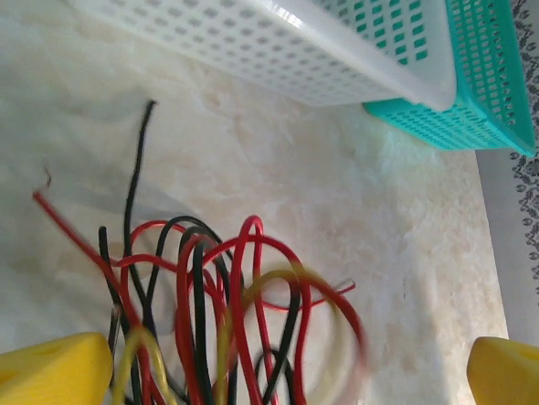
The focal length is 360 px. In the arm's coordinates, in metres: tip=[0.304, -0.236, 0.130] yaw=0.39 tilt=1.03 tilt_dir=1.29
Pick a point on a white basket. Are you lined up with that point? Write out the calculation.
White basket: pixel (376, 68)
Going straight down, the gripper lands at: (119, 340)
Offset right in the picture ≈ 0.062 m
Offset up in the picture ≈ 0.127 m
Picture right, in the arm's axes = (cos(yaw), sin(yaw)) = (cos(0.39), sin(0.39)) = (0.925, 0.380)
Picture up, in the arm's axes = (-sin(yaw), cos(yaw)) = (-0.380, 0.925)
Move = offset right * picture right + offset up * picture up = 0.062 * (0.925, 0.380) + 0.127 * (-0.380, 0.925) = (0.009, 0.141) m
New position = tip + move = (0.304, -0.236) + (0.009, 0.141) = (0.313, -0.095) m
Distance to move = sqrt(0.009^2 + 0.141^2) = 0.141 m
Lined up (within 0.02 m)? 0.141 >= 0.02, so no
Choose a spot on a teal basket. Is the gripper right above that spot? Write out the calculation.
Teal basket: pixel (488, 118)
Going straight down, the gripper lands at: (119, 340)
Offset right in the picture ≈ 0.244 m
Offset up in the picture ≈ 0.182 m
Picture right, in the arm's axes = (cos(yaw), sin(yaw)) = (cos(0.39), sin(0.39)) = (0.925, 0.380)
Picture up, in the arm's axes = (-sin(yaw), cos(yaw)) = (-0.380, 0.925)
Move = offset right * picture right + offset up * picture up = 0.244 * (0.925, 0.380) + 0.182 * (-0.380, 0.925) = (0.157, 0.261) m
New position = tip + move = (0.304, -0.236) + (0.157, 0.261) = (0.461, 0.025) m
Distance to move = sqrt(0.157^2 + 0.261^2) = 0.305 m
Lined up (within 0.02 m)? 0.305 >= 0.02, so no
